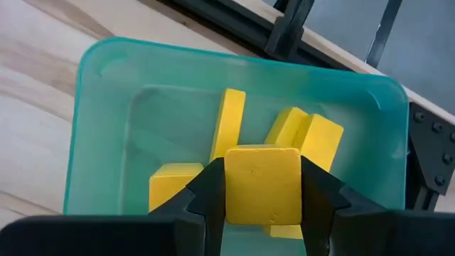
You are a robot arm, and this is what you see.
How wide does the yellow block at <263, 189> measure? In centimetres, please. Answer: 2.8 cm.
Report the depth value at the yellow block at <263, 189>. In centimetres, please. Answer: 8.8 cm.
